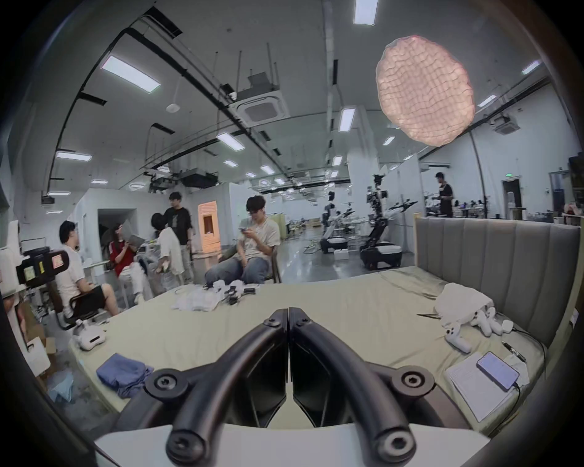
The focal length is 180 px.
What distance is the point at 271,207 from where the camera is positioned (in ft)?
26.469

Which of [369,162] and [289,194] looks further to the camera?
[289,194]

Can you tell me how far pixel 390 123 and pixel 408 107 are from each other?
6.880 meters

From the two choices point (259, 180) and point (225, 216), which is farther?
point (259, 180)

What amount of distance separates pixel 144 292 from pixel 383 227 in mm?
3570

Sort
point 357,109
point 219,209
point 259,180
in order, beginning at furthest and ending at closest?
1. point 259,180
2. point 219,209
3. point 357,109

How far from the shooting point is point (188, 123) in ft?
16.441

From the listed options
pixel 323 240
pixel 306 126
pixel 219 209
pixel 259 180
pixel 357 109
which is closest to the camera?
pixel 323 240

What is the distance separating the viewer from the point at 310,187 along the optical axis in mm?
7914

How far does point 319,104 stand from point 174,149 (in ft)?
21.038

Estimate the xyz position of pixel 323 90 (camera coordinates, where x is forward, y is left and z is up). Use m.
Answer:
(4.466, -1.048, 4.726)

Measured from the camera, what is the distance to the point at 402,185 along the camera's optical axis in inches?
115.79

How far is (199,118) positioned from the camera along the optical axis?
4926 millimetres

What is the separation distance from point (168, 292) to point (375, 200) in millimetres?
2954

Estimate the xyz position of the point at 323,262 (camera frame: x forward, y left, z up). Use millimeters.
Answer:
(3631, -667, -605)

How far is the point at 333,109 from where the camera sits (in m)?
5.440

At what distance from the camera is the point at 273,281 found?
1.641 m

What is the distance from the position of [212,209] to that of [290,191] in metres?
3.702

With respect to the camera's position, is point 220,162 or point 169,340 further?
point 220,162

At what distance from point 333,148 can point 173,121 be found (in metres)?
6.714

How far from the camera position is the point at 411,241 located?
2.920m

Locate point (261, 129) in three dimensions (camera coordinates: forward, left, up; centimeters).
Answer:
(662.8, 132.9, 450.2)

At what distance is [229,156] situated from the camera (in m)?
7.517
